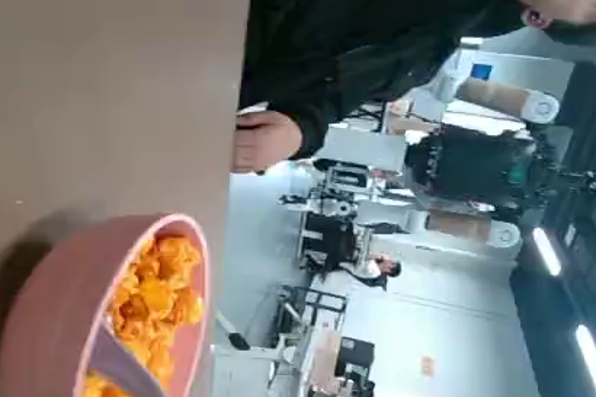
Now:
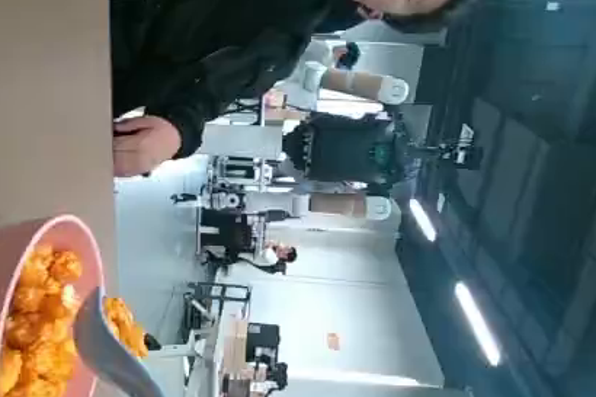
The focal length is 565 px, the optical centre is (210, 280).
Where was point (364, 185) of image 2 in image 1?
[491, 208]
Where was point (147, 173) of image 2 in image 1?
[262, 171]
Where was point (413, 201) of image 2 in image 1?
[538, 230]
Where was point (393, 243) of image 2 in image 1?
[508, 272]
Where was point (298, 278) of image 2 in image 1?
[399, 296]
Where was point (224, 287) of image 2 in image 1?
[320, 294]
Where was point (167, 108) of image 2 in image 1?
[292, 105]
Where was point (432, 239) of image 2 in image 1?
[555, 273]
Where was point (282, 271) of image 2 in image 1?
[383, 285]
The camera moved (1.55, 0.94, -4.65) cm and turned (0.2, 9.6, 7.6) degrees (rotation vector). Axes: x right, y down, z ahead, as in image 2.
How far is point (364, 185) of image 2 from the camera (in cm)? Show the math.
In image 1: (491, 208)
Lens distortion: small
Without the rotation = (491, 208) rotated by (-0.2, -9.6, -7.6) degrees = (370, 186)
Parallax in x = 370 - 364 = 6 px, too small to triangulate
Depth: about 208.8 cm
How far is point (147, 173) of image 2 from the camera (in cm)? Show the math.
In image 1: (262, 171)
Lens distortion: small
Without the rotation = (262, 171) rotated by (-0.2, -9.6, -7.6) degrees = (153, 173)
Parallax in x = 153 - 147 = 6 px, too small to triangulate
Depth: about 103.3 cm
